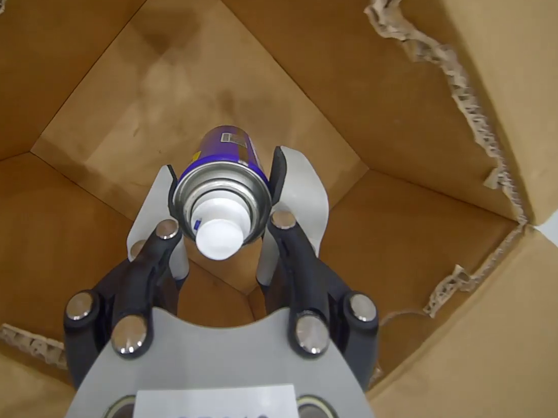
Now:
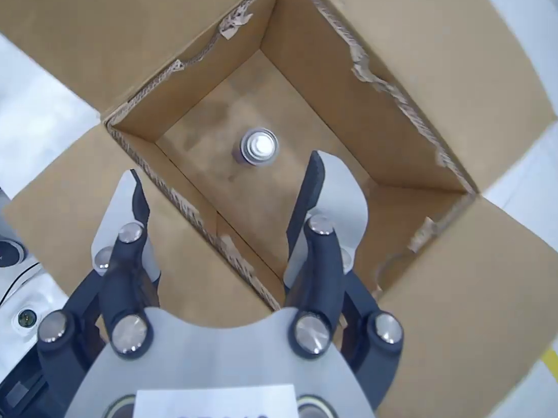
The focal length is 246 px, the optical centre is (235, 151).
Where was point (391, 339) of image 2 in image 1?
on the gripper
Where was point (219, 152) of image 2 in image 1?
[142, 153]
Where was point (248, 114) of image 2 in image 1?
[179, 90]
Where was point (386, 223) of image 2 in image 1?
[386, 244]
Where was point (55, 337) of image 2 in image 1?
on the gripper
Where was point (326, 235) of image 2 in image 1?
on the gripper
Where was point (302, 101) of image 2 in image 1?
[265, 56]
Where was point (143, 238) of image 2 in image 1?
on the gripper
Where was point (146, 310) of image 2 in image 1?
on the gripper
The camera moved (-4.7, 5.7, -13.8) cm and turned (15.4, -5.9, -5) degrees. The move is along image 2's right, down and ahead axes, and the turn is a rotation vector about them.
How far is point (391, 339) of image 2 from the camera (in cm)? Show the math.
Match in image 1: it moves with the camera, so can't triangulate
Depth ≈ 6.5 cm
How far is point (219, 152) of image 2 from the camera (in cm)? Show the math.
Match in image 1: (142, 153)
Lens distortion: small
With the camera's turn undone = (142, 153) rotated by (-15.4, 5.9, 5) degrees = (165, 212)
Parallax in y = 212 - 152 = 60 px
Pixels from centre = 212 - 151 = 61 px
Depth = (focal length * move down - pixels from centre * move ahead) / parallax = (246 * 5.7 - 61 * (-13.8)) / 60 = (1402.2 - (-841.8)) / 60 = 2244 / 60 = 37.4 cm
